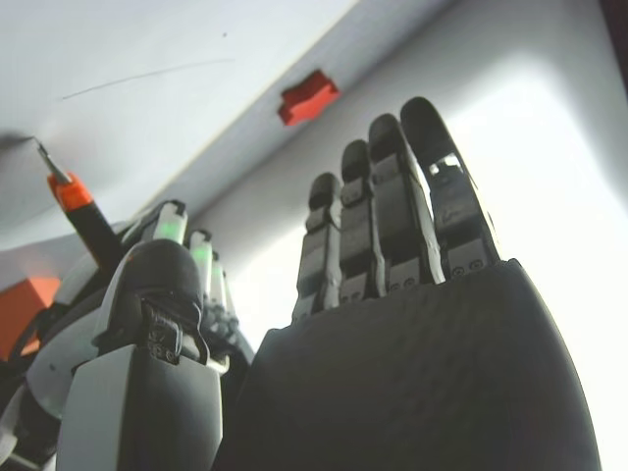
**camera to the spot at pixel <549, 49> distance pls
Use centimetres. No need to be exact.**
It's roughly 32 centimetres from the lens.

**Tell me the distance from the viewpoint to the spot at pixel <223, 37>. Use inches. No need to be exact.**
About 7 inches from the camera.

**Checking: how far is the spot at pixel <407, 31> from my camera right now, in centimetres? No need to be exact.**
33 centimetres from the camera.

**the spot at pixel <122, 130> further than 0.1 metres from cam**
yes

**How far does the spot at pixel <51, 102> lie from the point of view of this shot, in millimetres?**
Somewhere near 139 millimetres.

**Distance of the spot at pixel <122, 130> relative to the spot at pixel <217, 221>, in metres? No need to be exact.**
Somewhere around 0.33 metres.

